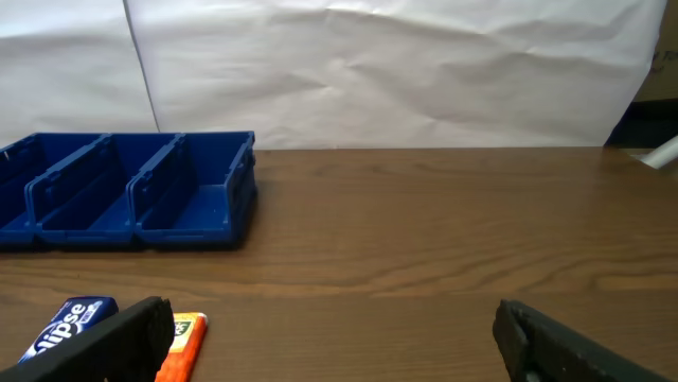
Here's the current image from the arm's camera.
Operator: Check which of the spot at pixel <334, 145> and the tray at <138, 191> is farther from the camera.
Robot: spot at pixel <334, 145>
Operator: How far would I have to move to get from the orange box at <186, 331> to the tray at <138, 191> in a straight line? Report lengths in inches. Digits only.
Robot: 6.2
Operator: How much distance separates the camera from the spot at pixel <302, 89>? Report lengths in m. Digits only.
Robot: 0.554
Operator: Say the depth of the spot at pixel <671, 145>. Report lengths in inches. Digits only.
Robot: 22.1
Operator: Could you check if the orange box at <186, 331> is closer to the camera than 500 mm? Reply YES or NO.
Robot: YES
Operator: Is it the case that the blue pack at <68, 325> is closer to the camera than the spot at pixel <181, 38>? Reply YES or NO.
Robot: YES
